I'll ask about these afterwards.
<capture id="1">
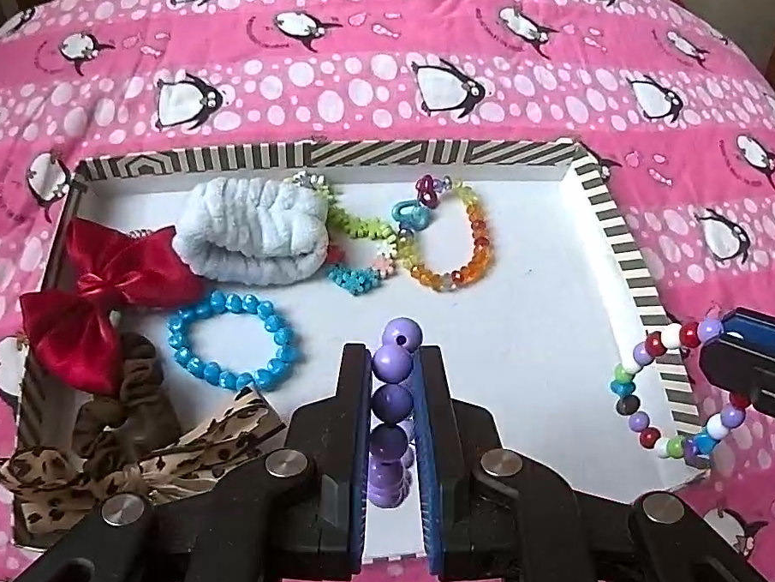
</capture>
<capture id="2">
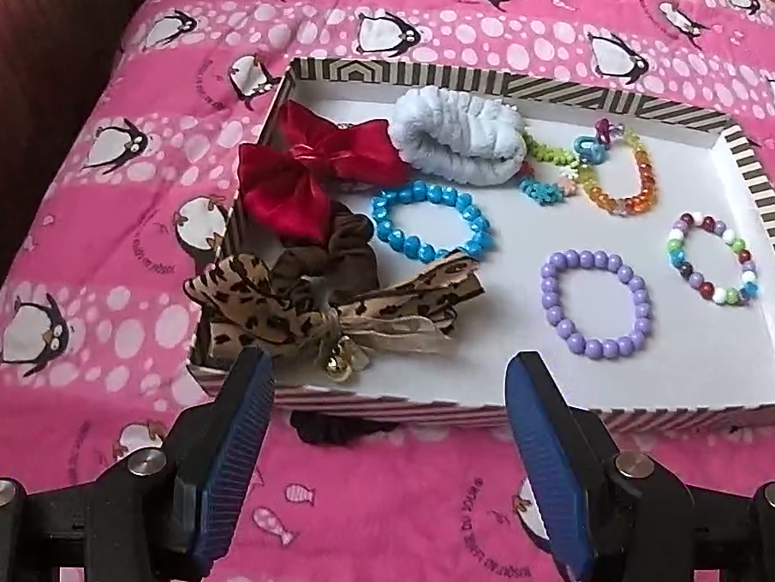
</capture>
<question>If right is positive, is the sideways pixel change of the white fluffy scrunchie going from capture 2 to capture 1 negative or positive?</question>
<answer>negative</answer>
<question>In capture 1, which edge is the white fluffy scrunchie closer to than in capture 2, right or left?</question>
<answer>left</answer>
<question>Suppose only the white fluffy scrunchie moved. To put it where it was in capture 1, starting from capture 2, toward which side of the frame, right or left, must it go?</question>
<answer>left</answer>
